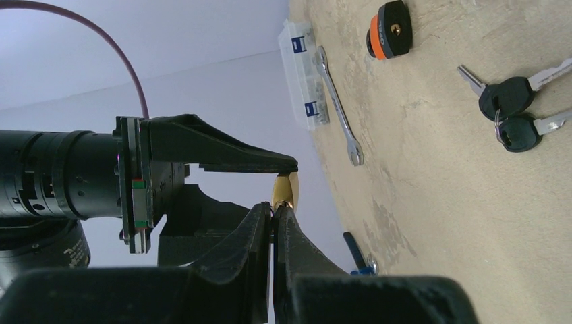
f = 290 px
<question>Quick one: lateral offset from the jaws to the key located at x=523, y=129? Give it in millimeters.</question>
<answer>right 146 mm</answer>
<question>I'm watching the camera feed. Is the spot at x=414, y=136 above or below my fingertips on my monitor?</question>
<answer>above</answer>
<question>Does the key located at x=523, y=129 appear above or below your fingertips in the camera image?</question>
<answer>above</answer>
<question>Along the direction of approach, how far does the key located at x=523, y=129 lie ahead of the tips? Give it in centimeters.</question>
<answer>~4.8 cm</answer>
